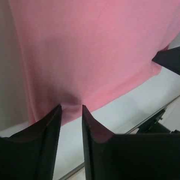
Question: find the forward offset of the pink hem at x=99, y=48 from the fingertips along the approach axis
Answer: 3.5 cm.

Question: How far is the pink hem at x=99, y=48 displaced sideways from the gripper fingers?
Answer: Right 2.7 cm.

